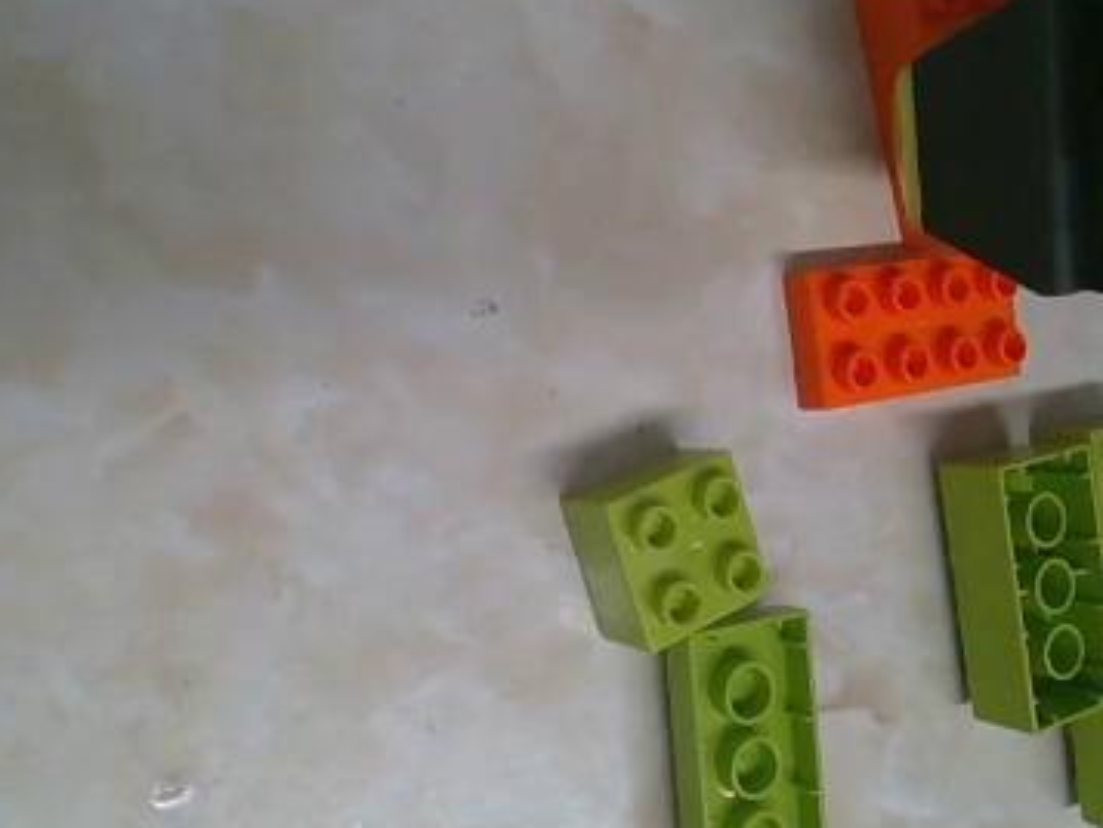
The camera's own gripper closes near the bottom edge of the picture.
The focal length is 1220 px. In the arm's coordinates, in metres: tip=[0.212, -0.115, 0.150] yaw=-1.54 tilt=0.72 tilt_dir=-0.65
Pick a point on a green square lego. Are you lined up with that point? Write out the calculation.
Green square lego: at (665, 542)
Spot straight below the gripper: (171, 615)
Error right in the image ≈ 0.089 m
Error up in the image ≈ 0.012 m
Image right, in the arm's axes = (cos(yaw), sin(yaw)) = (cos(-1.54), sin(-1.54)) = (0.031, -1.000)
Image up, in the arm's axes = (-sin(yaw), cos(yaw)) = (1.000, 0.031)
Move = error right · image right + error up · image up = 0.089 · (0.031, -1.000) + 0.012 · (1.000, 0.031) = (0.015, -0.089) m
New position = tip + move = (0.212, -0.115) + (0.015, -0.089) = (0.227, -0.204) m
Distance to move = √(0.015² + (-0.089)²) = 0.090 m
Lined up (within 0.02 m)? 0.090 ≥ 0.02, so no
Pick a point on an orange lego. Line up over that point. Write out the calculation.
Orange lego: at (900, 325)
Spot straight below the gripper: (171, 615)
Error right in the image ≈ 0.162 m
Error up in the image ≈ 0.060 m
Image right, in the arm's axes = (cos(yaw), sin(yaw)) = (cos(-1.54), sin(-1.54)) = (0.031, -1.000)
Image up, in the arm's axes = (-sin(yaw), cos(yaw)) = (1.000, 0.031)
Move = error right · image right + error up · image up = 0.162 · (0.031, -1.000) + 0.060 · (1.000, 0.031) = (0.065, -0.160) m
New position = tip + move = (0.212, -0.115) + (0.065, -0.160) = (0.277, -0.275) m
Distance to move = √(0.065² + (-0.160)²) = 0.173 m
Lined up before moving (within 0.02 m)? 0.173 ≥ 0.02, so no
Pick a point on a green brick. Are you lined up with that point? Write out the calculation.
Green brick: at (739, 675)
Spot straight below the gripper: (171, 615)
Error right in the image ≈ 0.119 m
Error up in the image ≈ -0.018 m
Image right, in the arm's axes = (cos(yaw), sin(yaw)) = (cos(-1.54), sin(-1.54)) = (0.031, -1.000)
Image up, in the arm's axes = (-sin(yaw), cos(yaw)) = (1.000, 0.031)
Move = error right · image right + error up · image up = 0.119 · (0.031, -1.000) + (-0.018) · (1.000, 0.031) = (-0.014, -0.120) m
New position = tip + move = (0.212, -0.115) + (-0.014, -0.120) = (0.198, -0.235) m
Distance to move = √((-0.014)² + (-0.120)²) = 0.121 m
Lined up (within 0.02 m)? 0.121 ≥ 0.02, so no
